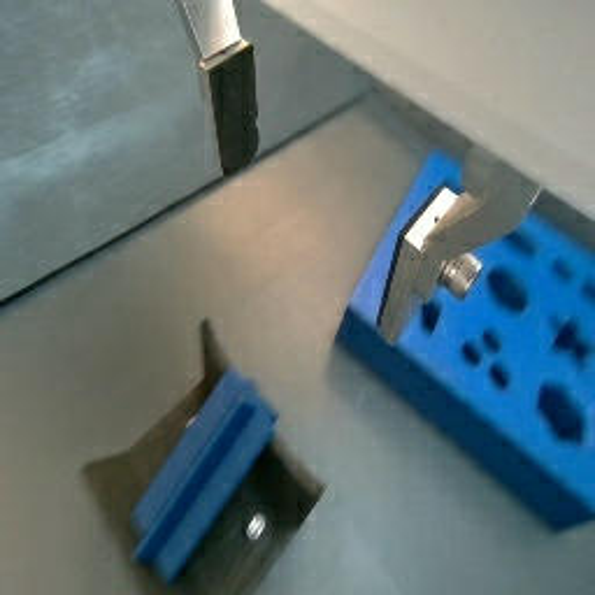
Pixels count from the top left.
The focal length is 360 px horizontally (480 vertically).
Query: How much more distant from the viewpoint is the spot at (373, 386) than the spot at (108, 484)?
Result: 4.0 in.
Query: How far does the spot at (354, 477) lie from the point of view of this shot?
Result: 11.9 in.
Query: Estimate the distance between the camera and the spot at (49, 561).
Result: 9.6 in.
